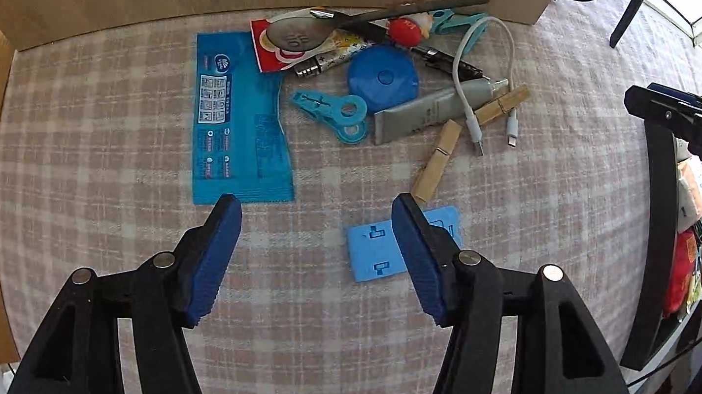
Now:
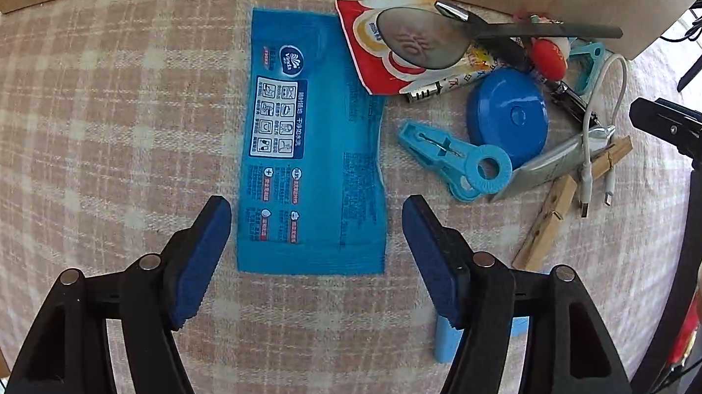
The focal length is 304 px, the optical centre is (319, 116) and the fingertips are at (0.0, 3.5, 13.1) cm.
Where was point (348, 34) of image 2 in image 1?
[255, 40]
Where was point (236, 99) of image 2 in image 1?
[189, 91]
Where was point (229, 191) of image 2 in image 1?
[187, 149]
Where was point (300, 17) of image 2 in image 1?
[227, 35]
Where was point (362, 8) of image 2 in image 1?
[268, 23]
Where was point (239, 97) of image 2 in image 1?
[191, 89]
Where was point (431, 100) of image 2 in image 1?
[317, 76]
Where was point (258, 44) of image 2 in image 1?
[201, 55]
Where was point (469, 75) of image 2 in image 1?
[343, 55]
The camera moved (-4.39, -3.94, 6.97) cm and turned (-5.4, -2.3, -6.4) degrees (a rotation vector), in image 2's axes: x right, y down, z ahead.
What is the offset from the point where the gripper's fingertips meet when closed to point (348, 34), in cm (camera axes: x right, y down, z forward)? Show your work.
Same point in image 1: (255, 40)
Lens distortion: small
Corrected for the turn = (255, 40) rotated by (5.4, 2.3, 6.4) degrees = (277, 3)
Disparity in x = 277 - 348 = -71 px
Pixels from centre = 277 - 319 = -42 px
Depth = (focal length · move right - pixels from centre · move ahead) / disparity = (304 · (-4.39) - (-42) · 6.97) / (-71) = (-1334.56 - (-292.74)) / (-71) = -1041.82 / (-71) = 14.7 cm
Right of the camera ≈ 1.4 cm
Down from the camera ≈ -4.1 cm
From the fingertips = (right, down, depth) - fingertips = (1.4, -4.1, 14.7) - (0.0, 3.5, 13.1) = (1.4, -7.6, 1.6) cm
Between the fingers? no
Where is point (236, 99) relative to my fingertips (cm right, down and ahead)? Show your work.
Same point in image 1: (189, 91)
Lens distortion: too large to triangulate
Estimated depth ≈ 13.6 cm
Right of the camera = (x - centre x) · depth / focal length = (236 - 319) · 13.6 / 304 = -3.7 cm
Down from the camera = (y - centre y) · depth / focal length = (99 - 116) · 13.6 / 304 = -0.8 cm
From the fingertips = (right, down, depth) - fingertips = (-3.7, -0.8, 13.6) - (0.0, 3.5, 13.1) = (-3.7, -4.3, 0.5) cm
Between the fingers? no
